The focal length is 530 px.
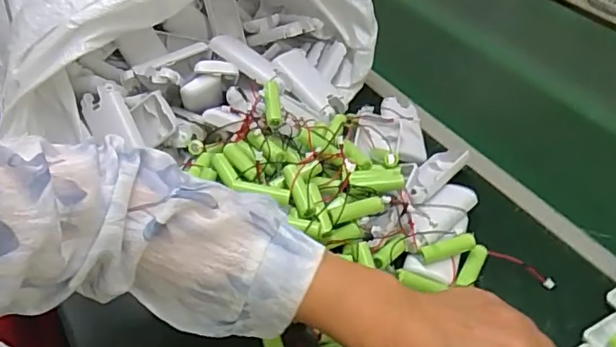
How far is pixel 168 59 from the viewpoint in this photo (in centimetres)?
53.9

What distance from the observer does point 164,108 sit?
49.4 centimetres

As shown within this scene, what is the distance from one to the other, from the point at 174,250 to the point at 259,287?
5.7 centimetres

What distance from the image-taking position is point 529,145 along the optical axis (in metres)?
0.606

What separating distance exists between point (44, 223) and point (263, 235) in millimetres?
127

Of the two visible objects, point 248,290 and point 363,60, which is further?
point 363,60

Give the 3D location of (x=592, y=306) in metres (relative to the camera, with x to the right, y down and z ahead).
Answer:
(0.230, 0.107, 0.432)

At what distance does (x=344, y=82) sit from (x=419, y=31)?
0.929ft

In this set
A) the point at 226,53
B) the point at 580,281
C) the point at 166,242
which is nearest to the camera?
the point at 166,242

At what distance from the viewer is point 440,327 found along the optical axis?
12.87 inches

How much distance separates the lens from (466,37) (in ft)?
2.553

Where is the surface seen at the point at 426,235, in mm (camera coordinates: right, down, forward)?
(102, 54, 459)

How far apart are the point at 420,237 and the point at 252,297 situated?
181 millimetres

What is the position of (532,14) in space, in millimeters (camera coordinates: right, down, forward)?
(373, -265, 883)

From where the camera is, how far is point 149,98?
0.500 metres

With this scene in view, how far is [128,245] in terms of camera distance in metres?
0.323

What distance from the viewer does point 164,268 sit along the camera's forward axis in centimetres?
33.1

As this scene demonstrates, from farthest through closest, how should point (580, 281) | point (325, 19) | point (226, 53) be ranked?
point (325, 19)
point (226, 53)
point (580, 281)

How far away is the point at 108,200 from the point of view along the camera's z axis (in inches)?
12.45

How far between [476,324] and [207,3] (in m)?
0.467

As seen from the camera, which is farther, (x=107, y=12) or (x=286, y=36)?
(x=286, y=36)

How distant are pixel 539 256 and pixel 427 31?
1.505ft

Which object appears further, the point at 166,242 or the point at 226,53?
the point at 226,53
